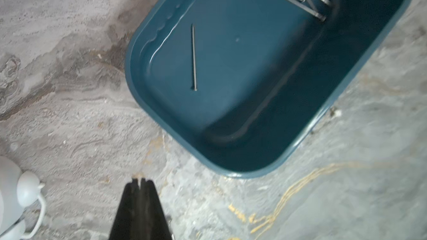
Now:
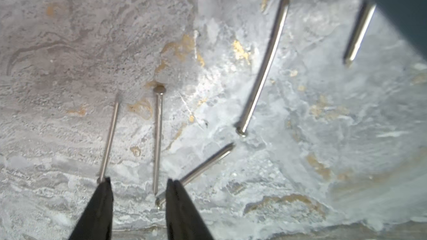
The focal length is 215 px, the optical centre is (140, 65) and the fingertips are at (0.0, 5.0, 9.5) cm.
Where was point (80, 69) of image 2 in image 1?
[109, 154]
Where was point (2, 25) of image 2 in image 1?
[75, 131]
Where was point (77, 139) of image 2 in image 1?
[102, 200]
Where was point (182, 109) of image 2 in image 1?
[160, 176]
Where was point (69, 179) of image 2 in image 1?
[91, 236]
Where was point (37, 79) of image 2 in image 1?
[86, 160]
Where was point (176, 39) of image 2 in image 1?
[155, 138]
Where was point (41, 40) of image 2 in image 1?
[92, 139]
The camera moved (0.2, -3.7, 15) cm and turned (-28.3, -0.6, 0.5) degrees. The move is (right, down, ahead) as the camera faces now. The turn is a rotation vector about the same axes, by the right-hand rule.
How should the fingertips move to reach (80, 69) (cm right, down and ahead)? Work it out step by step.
Same point in image 1: (109, 154)
Lens distortion: small
Corrected for the turn = (109, 154) rotated by (28.3, 0.6, -0.5) degrees = (114, 43)
Disparity in x = 114 - 80 = 34 px
Pixels from centre = 114 - 140 = -26 px
Depth = (focal length · move right - pixels from centre · move ahead) / disparity = (215 · 0.2 - (-26) · 15) / 34 = (43 - (-390)) / 34 = 433 / 34 = 12.7 cm
Right of the camera = (x - centre x) · depth / focal length = (80 - 140) · 12.7 / 215 = -3.5 cm
Down from the camera = (y - centre y) · depth / focal length = (69 - 65) · 12.7 / 215 = 0.2 cm
Offset = (right, down, depth) - fingertips = (-3.5, 0.2, 12.7) - (0.0, 5.0, 9.5) = (-3.5, -4.8, 3.2) cm
Is that point where the fingertips would close? no
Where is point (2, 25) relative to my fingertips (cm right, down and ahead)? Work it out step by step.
Same point in image 1: (75, 131)
Lens distortion: small
Corrected for the turn = (75, 131) rotated by (28.3, 0.6, -0.5) degrees = (79, 23)
Disparity in x = 79 - 2 = 77 px
Pixels from centre = 79 - 140 = -61 px
Depth = (focal length · move right - pixels from centre · move ahead) / disparity = (215 · 0.2 - (-61) · 15) / 77 = (43 - (-915)) / 77 = 958 / 77 = 12.4 cm
Right of the camera = (x - centre x) · depth / focal length = (2 - 140) · 12.4 / 215 = -8.0 cm
Down from the camera = (y - centre y) · depth / focal length = (25 - 65) · 12.4 / 215 = -2.3 cm
Offset = (right, down, depth) - fingertips = (-8.0, -2.3, 12.4) - (0.0, 5.0, 9.5) = (-8.0, -7.3, 2.9) cm
Is that point where the fingertips would close? no
